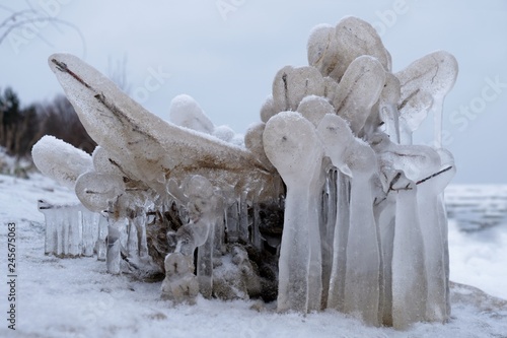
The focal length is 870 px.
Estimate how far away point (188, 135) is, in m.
1.746
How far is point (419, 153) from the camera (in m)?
1.670
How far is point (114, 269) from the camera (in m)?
1.792
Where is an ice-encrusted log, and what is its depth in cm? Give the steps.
Location: (246, 197)
Edges: (43, 170), (441, 188)
Size in the image = sqrt((441 - 43)^2 + (188 - 170)^2) = 398 px
Actual size ≈ 78.9 cm
Depth = focal length * actual size / size in the image = 870 * 78.9 / 398 = 172.5 cm
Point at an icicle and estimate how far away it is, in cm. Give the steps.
Location: (298, 209)
Edges: (292, 112), (302, 311)
Size in the image = sqrt((302 - 292)^2 + (311 - 112)^2) = 199 px
Actual size ≈ 36.6 cm
Depth = focal length * actual size / size in the image = 870 * 36.6 / 199 = 160.0 cm
